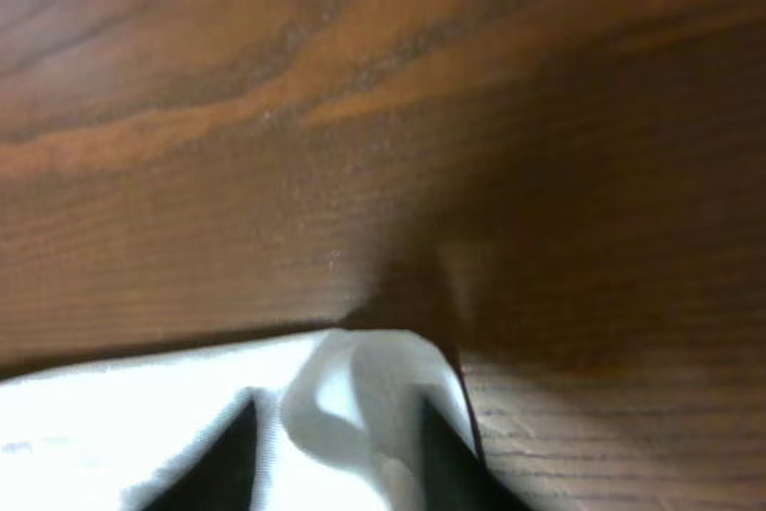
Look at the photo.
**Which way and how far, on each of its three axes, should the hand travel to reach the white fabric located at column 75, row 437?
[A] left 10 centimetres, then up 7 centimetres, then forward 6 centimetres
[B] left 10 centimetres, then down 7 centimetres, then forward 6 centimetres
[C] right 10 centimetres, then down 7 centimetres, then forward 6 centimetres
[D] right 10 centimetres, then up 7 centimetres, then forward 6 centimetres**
B

